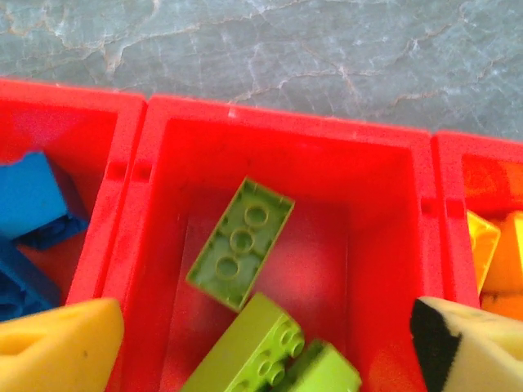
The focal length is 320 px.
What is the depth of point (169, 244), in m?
0.153
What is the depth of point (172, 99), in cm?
13.1
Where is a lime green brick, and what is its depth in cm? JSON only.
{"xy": [227, 265], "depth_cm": 14.6}
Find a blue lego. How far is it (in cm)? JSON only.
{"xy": [42, 211], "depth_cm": 15.7}
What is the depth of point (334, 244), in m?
0.195
